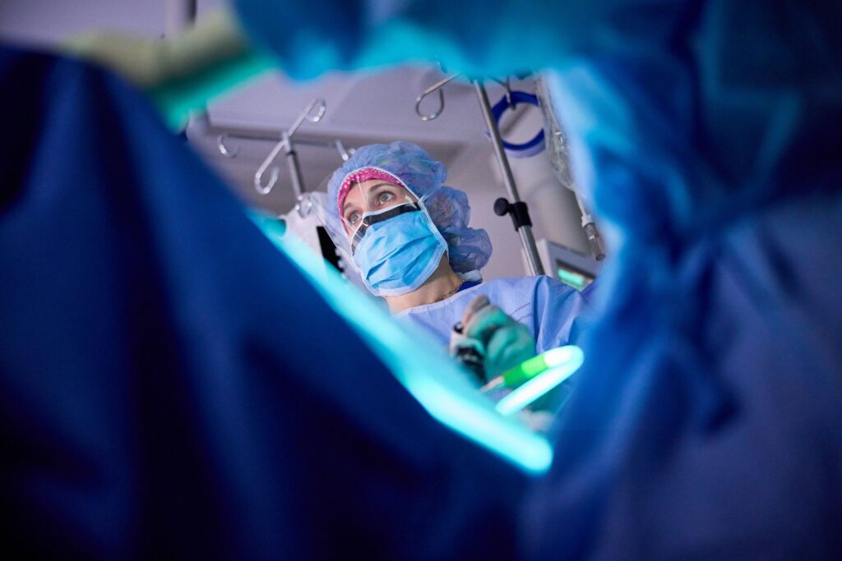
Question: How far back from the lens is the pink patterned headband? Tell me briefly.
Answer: Roughly 171 centimeters.

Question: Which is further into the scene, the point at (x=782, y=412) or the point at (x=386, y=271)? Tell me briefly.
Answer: The point at (x=386, y=271), it's more distant.

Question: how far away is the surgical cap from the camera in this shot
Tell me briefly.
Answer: I'd estimate 172 centimeters.

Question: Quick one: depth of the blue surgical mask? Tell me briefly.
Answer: Roughly 165 centimeters from the viewpoint.

